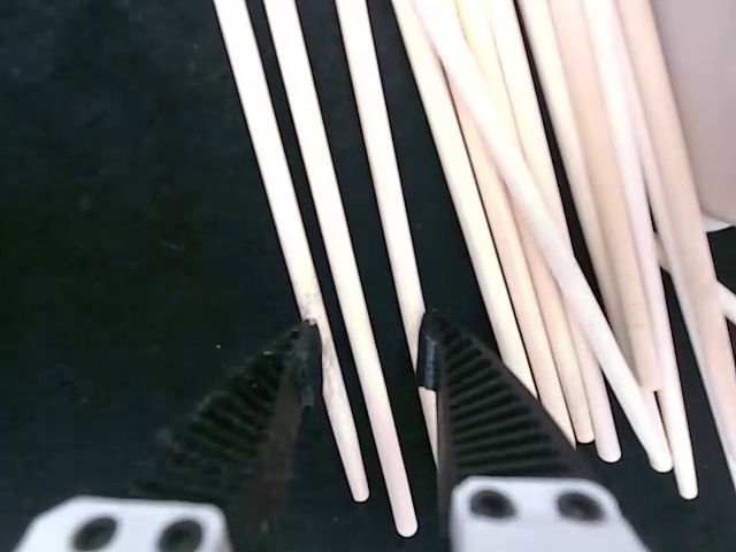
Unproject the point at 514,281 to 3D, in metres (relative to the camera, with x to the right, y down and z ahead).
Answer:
(0.035, 0.003, 0.119)

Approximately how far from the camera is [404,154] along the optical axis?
0.370 feet

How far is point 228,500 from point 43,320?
0.065 m

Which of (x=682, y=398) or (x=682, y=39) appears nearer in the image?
(x=682, y=39)

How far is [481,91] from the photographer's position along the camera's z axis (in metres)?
0.103

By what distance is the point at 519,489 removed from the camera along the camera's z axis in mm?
78

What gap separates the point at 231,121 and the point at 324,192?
0.024 meters

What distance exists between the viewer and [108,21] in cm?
10.0

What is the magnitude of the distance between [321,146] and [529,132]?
4.3 centimetres

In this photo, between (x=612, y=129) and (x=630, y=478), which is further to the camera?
(x=630, y=478)

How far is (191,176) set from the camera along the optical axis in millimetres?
110

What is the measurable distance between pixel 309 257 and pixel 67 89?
0.058 metres

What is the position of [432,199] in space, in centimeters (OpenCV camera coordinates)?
(1.6, -1.5, 11.6)

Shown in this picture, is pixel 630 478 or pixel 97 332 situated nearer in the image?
pixel 97 332

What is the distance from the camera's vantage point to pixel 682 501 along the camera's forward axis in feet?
0.493

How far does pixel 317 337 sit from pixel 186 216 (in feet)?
0.128

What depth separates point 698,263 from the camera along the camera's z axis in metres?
0.116

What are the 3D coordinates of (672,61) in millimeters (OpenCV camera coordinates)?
(61, -40, 102)

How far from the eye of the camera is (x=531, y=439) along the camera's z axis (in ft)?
0.299

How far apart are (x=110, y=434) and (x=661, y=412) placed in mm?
139

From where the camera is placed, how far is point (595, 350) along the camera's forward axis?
0.127 meters
